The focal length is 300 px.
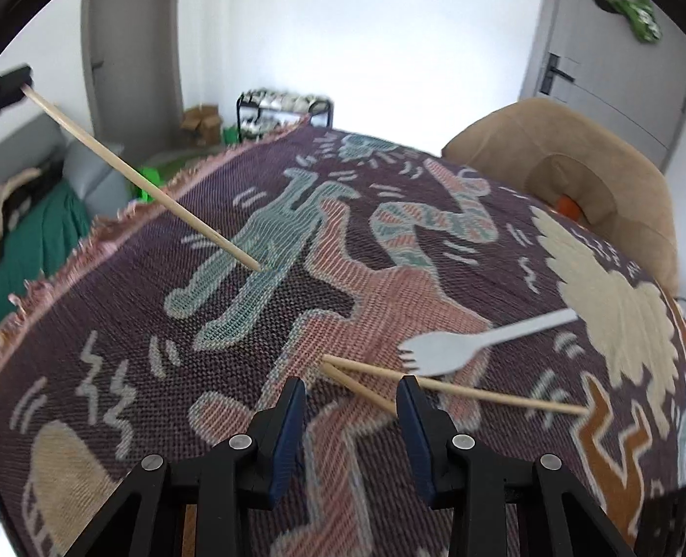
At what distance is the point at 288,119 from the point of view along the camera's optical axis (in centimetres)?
170.7

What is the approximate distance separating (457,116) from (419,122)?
0.222 m

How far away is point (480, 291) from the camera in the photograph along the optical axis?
8.46 inches

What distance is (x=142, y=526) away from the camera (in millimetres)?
36

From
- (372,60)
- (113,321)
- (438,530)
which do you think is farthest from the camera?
(372,60)

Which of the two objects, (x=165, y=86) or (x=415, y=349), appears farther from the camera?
(x=165, y=86)

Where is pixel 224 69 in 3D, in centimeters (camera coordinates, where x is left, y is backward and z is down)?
(90.7, -178.3, -163.7)

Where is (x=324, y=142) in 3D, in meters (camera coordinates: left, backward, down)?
(0.027, -0.401, -0.196)

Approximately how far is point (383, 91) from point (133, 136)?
188.4 cm

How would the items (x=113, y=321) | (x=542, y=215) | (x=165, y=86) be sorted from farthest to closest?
1. (x=165, y=86)
2. (x=542, y=215)
3. (x=113, y=321)

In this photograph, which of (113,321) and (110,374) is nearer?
(110,374)

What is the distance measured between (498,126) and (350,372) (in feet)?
1.928

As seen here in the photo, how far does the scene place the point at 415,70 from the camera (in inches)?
50.42

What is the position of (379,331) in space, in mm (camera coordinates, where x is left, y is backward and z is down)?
(-23, -182, 32)

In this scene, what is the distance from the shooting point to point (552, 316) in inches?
8.00

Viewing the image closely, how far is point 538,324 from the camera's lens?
196 mm

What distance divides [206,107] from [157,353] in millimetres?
2657

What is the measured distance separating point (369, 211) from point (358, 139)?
20.9 centimetres

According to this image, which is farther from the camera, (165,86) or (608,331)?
(165,86)

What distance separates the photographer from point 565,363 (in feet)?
0.565

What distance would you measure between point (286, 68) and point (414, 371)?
207.1cm

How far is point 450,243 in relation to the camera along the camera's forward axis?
0.254 meters

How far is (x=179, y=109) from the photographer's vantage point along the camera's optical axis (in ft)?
6.546
